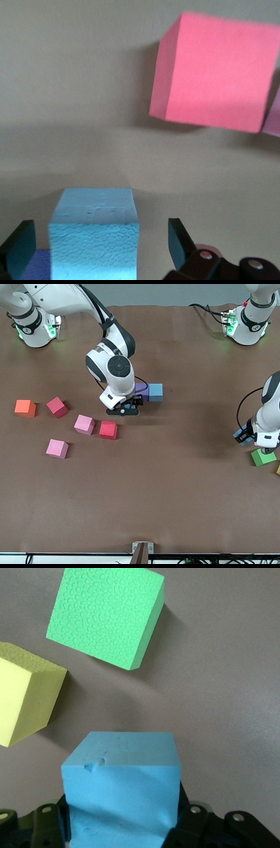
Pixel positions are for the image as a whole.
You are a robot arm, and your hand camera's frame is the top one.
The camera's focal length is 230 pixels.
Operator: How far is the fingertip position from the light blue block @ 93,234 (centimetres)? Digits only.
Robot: 2.0
